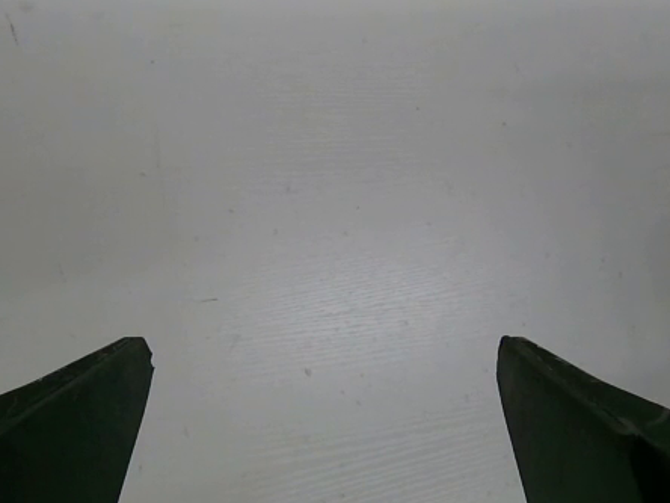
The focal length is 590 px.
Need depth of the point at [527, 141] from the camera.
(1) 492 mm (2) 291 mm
1
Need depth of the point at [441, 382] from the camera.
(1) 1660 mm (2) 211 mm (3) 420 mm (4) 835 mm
3
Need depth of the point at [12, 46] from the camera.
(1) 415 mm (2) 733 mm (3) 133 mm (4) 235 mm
1
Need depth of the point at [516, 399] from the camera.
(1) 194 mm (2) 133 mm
2
